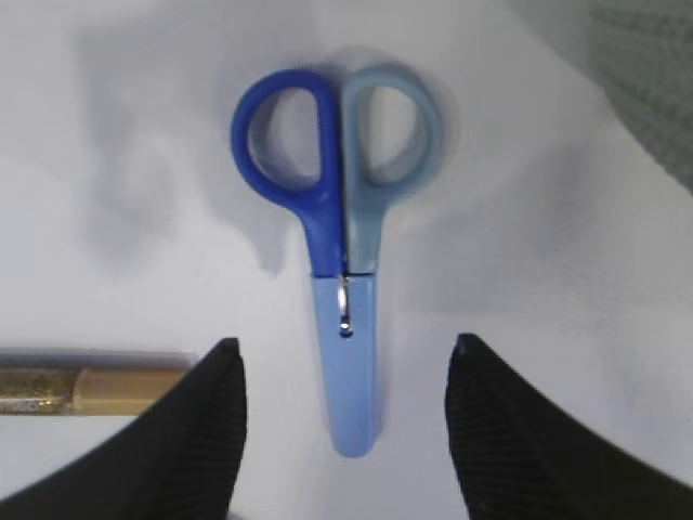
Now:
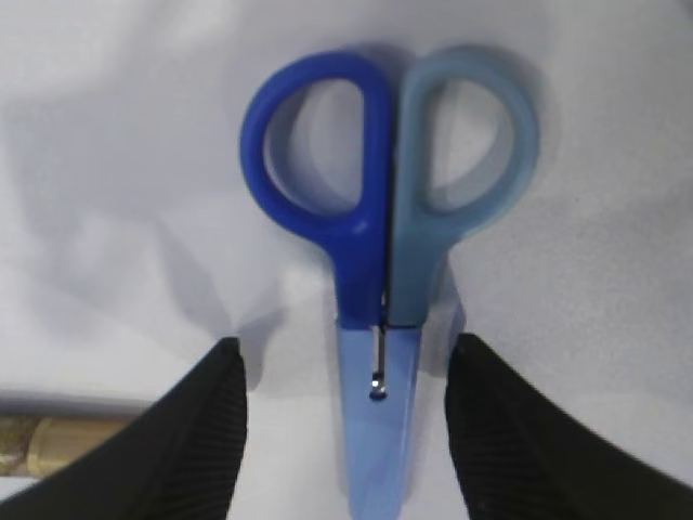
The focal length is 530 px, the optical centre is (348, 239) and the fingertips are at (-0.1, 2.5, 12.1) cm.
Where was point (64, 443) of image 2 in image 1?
[105, 385]
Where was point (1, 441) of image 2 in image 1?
[49, 384]
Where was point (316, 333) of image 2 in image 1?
[295, 285]
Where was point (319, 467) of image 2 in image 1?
[305, 405]
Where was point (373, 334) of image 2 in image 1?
[339, 283]
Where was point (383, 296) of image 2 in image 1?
[344, 250]
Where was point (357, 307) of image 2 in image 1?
[325, 259]
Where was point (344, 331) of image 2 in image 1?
[316, 280]
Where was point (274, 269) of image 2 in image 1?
[260, 234]
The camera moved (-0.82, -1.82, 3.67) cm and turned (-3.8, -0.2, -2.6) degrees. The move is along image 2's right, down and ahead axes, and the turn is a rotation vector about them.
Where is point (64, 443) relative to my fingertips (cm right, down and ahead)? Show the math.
Same point in image 1: (105, 385)
Lens distortion: small
Corrected for the turn = (105, 385) rotated by (3.8, 0.2, 2.6) degrees = (105, 337)
Parallax in y = 337 - 443 = -106 px
Pixels from centre = 337 - 239 = 98 px
Depth = (focal length * move down - pixels from centre * move ahead) / parallax = (530 * (-1.82) - 98 * 3.67) / (-106) = (-964.6 - 359.66) / (-106) = -1324.26 / (-106) = 12.5 cm
Right of the camera = (x - centre x) * depth / focal length = (64 - 348) * 12.5 / 530 = -6.7 cm
Down from the camera = (y - centre y) * depth / focal length = (443 - 239) * 12.5 / 530 = 4.8 cm
From the fingertips = (right, down, depth) - fingertips = (-6.7, 4.8, 12.5) - (-0.1, 2.5, 12.1) = (-6.6, 2.3, 0.4) cm
Between the fingers? no
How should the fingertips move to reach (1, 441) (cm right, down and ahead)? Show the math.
Same point in image 1: (49, 384)
Lens distortion: small
Corrected for the turn = (49, 384) rotated by (3.8, 0.2, 2.6) degrees = (50, 333)
Parallax in y = 333 - 441 = -108 px
Pixels from centre = 333 - 239 = 94 px
Depth = (focal length * move down - pixels from centre * move ahead) / parallax = (530 * (-1.82) - 94 * 3.67) / (-108) = (-964.6 - 344.98) / (-108) = -1309.58 / (-108) = 12.1 cm
Right of the camera = (x - centre x) * depth / focal length = (1 - 348) * 12.1 / 530 = -7.9 cm
Down from the camera = (y - centre y) * depth / focal length = (441 - 239) * 12.1 / 530 = 4.6 cm
From the fingertips = (right, down, depth) - fingertips = (-7.9, 4.6, 12.1) - (-0.1, 2.5, 12.1) = (-7.8, 2.1, 0.0) cm
Between the fingers? no
